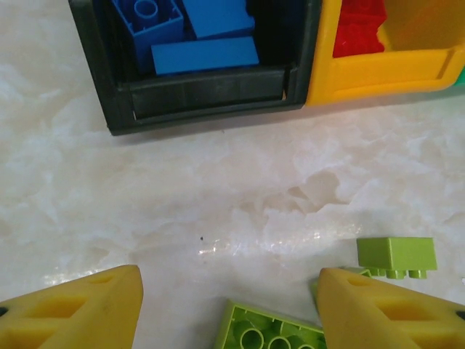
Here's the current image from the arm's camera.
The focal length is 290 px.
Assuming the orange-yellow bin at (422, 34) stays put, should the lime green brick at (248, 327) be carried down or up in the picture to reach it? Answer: up
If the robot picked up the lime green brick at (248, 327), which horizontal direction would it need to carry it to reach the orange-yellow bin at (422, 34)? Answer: right
